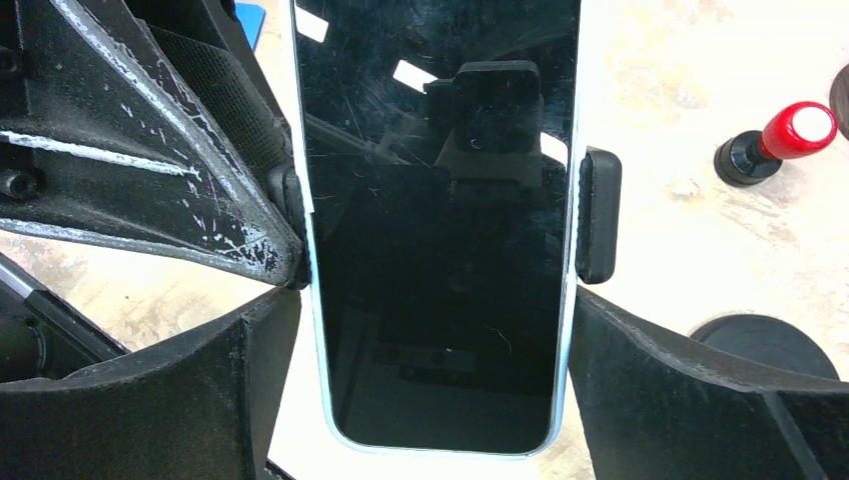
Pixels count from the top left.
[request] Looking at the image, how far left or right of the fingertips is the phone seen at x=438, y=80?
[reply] From here, 0.3 cm right.
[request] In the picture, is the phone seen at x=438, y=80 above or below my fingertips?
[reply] The phone seen at x=438, y=80 appears above the fingertips in the picture.
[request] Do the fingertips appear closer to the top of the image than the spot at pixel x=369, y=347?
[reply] Yes.
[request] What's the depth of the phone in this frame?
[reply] I'd say 11.0 cm.
